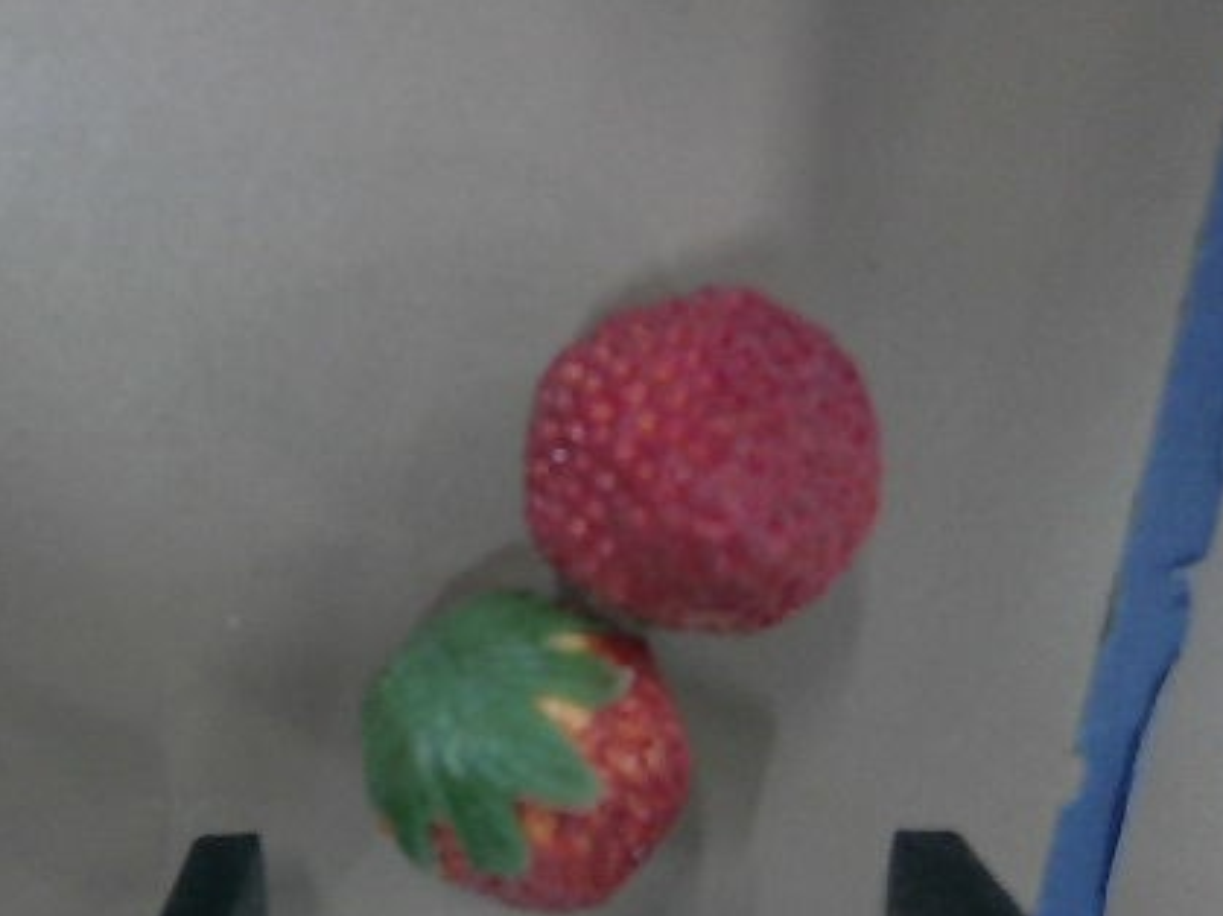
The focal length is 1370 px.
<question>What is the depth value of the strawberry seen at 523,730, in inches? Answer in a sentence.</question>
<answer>The estimated depth of the strawberry seen at 523,730 from the camera is 4.9 inches.</answer>
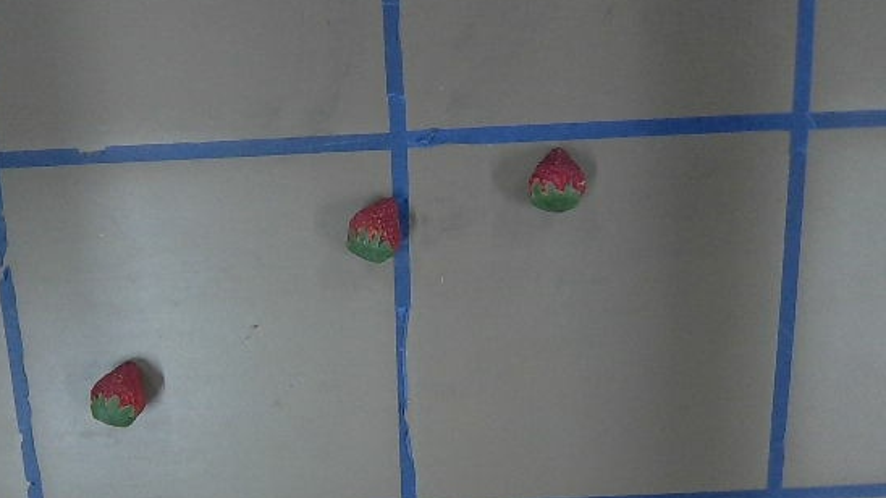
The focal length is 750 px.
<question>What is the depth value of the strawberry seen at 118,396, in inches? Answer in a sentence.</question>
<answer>The estimated depth of the strawberry seen at 118,396 from the camera is 17.5 inches.</answer>
